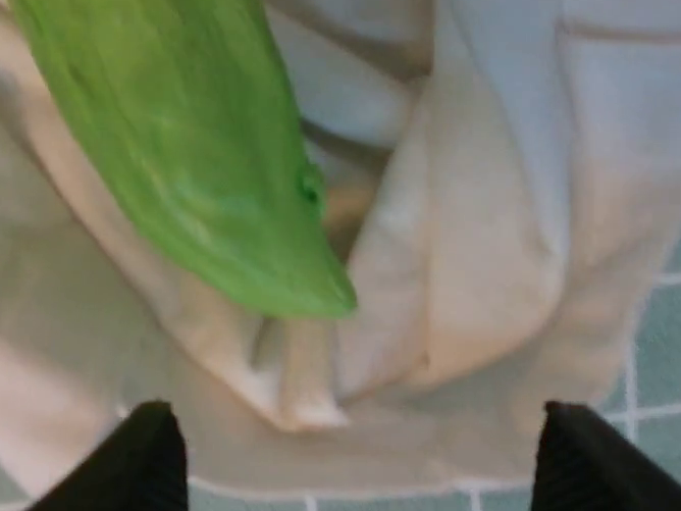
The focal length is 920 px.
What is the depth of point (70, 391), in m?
0.179
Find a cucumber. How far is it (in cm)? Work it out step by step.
Pixel: (159, 77)
Opposite edges: (68, 123), (270, 36)
Size in pixels = sqrt((270 - 68)^2 + (123 - 36)^2) = 220 px
True size: about 4.1 cm
Depth = focal length * true size / size in pixels = 920 * 4.1 / 220 = 17.1 cm
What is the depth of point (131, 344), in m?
0.195
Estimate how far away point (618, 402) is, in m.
0.265
